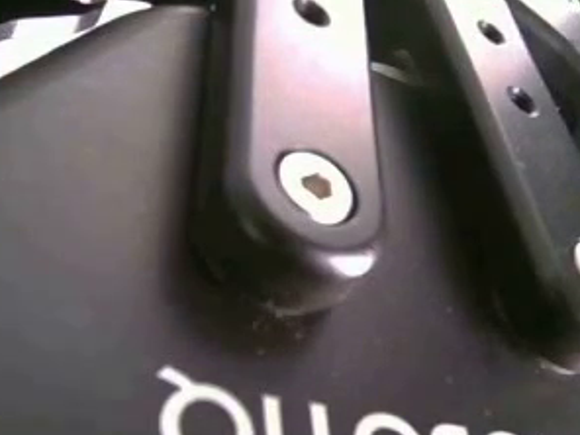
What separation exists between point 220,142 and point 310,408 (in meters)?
0.027

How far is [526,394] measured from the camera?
0.081m

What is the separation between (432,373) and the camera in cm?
7.7

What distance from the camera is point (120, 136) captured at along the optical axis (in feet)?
0.260

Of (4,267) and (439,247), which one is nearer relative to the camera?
(4,267)

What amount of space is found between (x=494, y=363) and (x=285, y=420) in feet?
0.088

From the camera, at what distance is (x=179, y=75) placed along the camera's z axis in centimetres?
8.9

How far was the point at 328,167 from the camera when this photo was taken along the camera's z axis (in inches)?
3.08

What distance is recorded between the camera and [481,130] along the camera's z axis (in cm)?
9.8

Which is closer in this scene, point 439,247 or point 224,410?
point 224,410

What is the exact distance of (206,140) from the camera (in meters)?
0.080

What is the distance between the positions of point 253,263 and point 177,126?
0.83 inches

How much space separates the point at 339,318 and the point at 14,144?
0.115 ft

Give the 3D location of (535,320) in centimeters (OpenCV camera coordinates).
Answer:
(2.7, 1.1, 8.4)

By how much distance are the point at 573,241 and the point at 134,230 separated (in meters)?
0.049

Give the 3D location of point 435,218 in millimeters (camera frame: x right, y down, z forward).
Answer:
(17, 0, 93)

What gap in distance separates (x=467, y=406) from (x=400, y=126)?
40mm

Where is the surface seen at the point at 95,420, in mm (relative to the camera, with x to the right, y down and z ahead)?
(-15, 16, 59)

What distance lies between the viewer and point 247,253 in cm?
7.0

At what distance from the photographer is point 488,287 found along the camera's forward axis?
8.9cm
